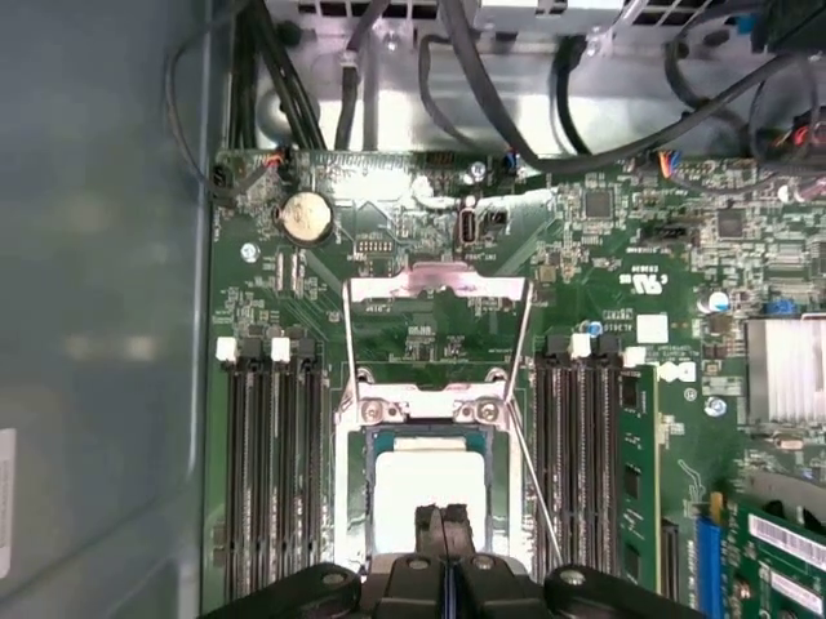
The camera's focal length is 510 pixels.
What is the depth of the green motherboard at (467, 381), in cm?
21.2
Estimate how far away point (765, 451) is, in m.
0.214
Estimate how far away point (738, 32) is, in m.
0.223
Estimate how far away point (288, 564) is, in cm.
20.3
